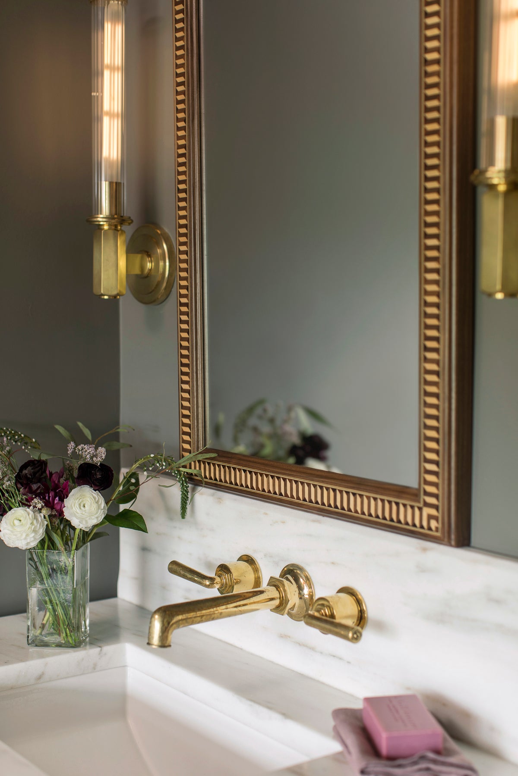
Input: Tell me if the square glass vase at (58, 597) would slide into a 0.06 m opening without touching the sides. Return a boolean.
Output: False
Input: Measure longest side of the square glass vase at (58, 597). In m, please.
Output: 0.12 m or so.
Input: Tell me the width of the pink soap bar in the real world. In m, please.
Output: About 0.07 m, judging by the image.
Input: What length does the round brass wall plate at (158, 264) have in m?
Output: close to 0.11 m
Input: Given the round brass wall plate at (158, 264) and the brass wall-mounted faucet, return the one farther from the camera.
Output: My answer is the round brass wall plate.
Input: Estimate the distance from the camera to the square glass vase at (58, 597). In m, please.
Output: The depth is 1.51 m.
